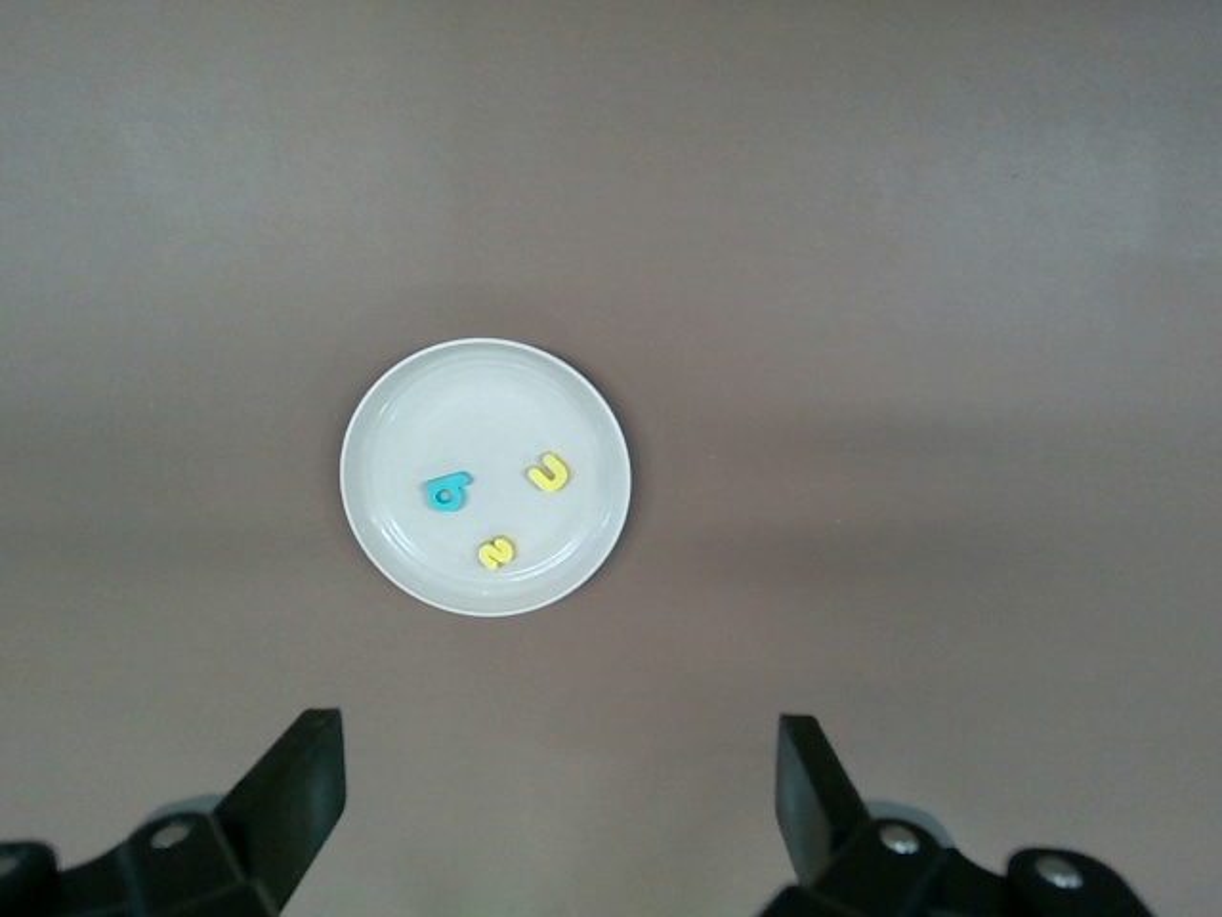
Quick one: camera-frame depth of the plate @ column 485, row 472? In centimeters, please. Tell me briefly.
It's about 53.0 cm away.
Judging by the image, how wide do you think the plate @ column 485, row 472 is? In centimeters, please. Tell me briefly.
About 19.9 cm.
